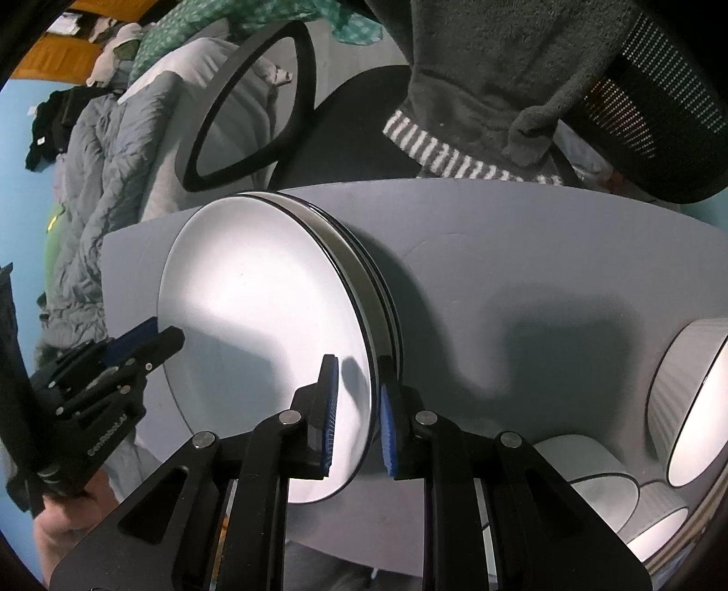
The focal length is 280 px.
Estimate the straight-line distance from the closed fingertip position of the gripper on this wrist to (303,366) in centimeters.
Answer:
3.1

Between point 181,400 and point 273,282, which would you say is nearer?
point 273,282

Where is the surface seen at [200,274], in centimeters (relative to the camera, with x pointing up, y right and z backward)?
(1.2, -9.2, -15.0)

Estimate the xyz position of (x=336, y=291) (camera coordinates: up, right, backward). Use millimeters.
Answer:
(2, -8, -126)

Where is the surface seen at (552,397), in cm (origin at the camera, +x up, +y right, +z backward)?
(-6.0, 11.7, -12.7)

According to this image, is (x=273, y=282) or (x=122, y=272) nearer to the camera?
(x=273, y=282)

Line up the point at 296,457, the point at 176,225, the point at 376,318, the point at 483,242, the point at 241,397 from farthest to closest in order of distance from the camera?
the point at 176,225 → the point at 241,397 → the point at 483,242 → the point at 376,318 → the point at 296,457

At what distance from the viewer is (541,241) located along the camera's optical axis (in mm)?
120

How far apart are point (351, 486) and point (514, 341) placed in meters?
0.168

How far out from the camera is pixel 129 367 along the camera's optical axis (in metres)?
0.122

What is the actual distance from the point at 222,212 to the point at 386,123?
307 mm

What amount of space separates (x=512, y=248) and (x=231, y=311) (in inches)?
6.22

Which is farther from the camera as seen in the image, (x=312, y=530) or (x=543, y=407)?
(x=312, y=530)

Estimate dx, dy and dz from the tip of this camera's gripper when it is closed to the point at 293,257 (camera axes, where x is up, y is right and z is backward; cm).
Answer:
(5.5, -3.0, -0.2)

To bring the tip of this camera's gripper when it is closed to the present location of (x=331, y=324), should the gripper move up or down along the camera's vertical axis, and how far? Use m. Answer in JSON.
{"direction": "up", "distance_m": 0.023}

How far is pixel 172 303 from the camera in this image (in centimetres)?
15.9

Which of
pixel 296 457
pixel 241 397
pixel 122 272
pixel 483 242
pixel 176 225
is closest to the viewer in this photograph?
pixel 296 457

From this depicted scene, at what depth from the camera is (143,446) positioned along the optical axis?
0.373 meters

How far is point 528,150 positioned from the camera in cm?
24.5

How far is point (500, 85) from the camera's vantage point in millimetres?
208

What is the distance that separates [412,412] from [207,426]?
149 millimetres

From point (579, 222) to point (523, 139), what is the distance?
8.25 inches

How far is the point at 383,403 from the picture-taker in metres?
0.087

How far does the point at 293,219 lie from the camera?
110 millimetres

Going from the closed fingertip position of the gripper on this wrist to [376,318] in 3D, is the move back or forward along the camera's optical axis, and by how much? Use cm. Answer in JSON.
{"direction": "back", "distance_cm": 1.9}

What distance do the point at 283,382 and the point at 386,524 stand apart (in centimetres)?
17.3

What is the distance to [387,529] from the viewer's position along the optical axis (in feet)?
0.613
